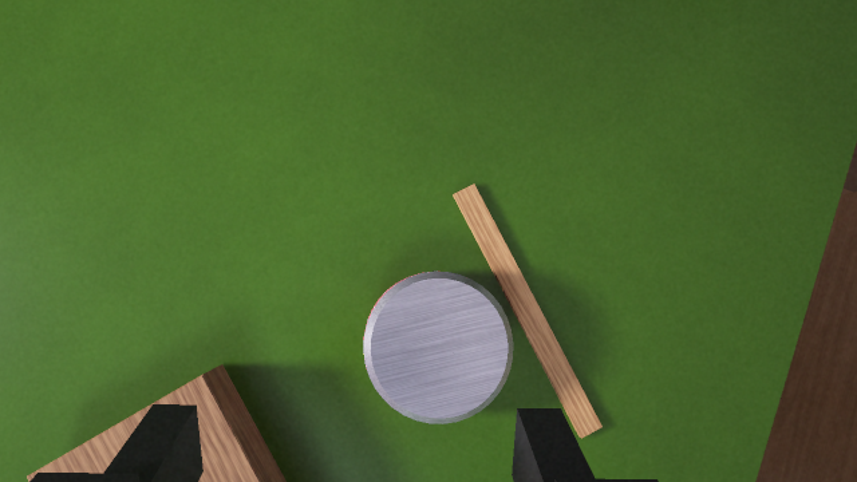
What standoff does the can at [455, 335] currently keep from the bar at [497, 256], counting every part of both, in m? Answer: roughly 0.011 m
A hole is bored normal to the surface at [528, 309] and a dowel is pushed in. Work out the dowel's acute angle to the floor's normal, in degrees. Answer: roughly 0 deg
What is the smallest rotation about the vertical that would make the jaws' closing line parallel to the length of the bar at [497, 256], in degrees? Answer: roughly 63 deg
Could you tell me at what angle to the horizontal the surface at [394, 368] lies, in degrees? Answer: roughly 0 deg
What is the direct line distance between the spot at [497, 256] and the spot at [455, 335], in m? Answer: roughly 0.063 m
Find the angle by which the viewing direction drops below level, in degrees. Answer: roughly 83 deg
